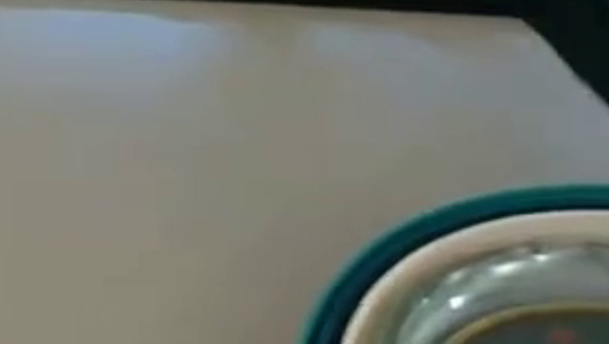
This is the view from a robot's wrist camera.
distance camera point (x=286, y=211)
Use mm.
~350 mm
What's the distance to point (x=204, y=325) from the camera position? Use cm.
~28.0 cm
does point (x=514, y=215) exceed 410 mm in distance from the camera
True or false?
false
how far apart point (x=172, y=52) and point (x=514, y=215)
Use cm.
~30.5 cm
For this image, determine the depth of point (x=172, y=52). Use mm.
~500 mm
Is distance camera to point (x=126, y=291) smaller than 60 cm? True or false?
true
